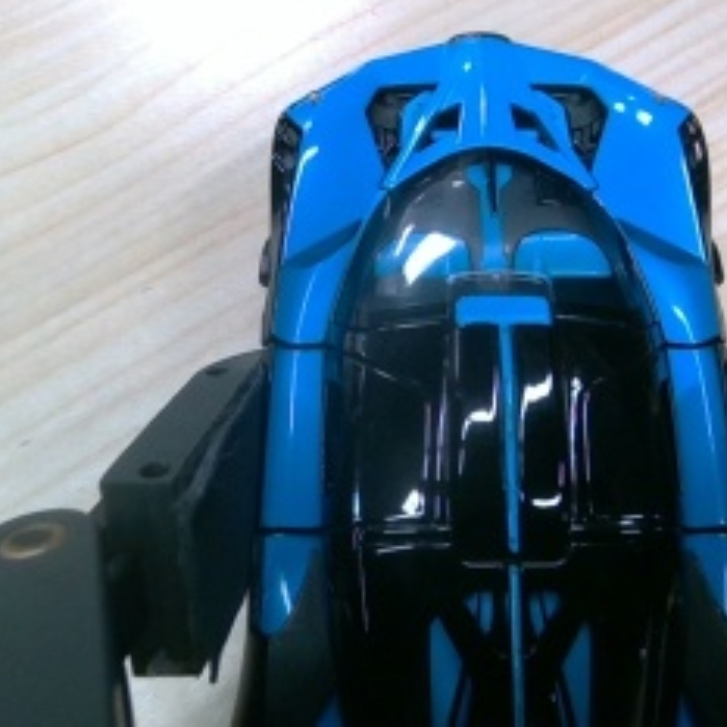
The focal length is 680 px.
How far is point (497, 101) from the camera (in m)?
0.10
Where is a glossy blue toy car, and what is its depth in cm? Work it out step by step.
Location: (500, 516)
Opposite edges: (273, 379), (722, 379)
Apparent size = 722 − 273 = 449 px
Real size ≈ 5.5 cm
Depth = focal length × real size / apparent size = 680 × 5.5 / 449 = 8.3 cm
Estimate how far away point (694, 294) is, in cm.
8.5
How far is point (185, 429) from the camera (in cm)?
7.2
